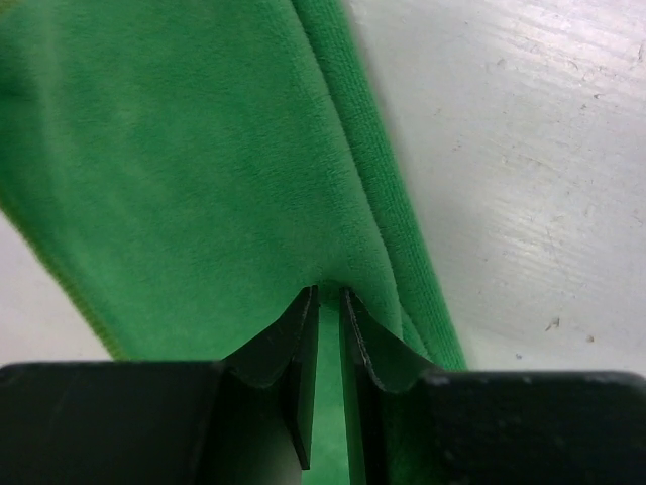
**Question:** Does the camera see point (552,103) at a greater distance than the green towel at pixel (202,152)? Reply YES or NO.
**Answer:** NO

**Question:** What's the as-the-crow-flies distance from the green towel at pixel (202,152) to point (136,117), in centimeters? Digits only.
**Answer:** 2.8

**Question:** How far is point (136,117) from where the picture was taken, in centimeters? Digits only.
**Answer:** 14.6

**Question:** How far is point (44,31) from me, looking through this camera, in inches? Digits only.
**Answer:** 5.6

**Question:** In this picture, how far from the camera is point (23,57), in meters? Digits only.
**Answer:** 0.147

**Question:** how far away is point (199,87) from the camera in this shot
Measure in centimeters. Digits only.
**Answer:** 13.6

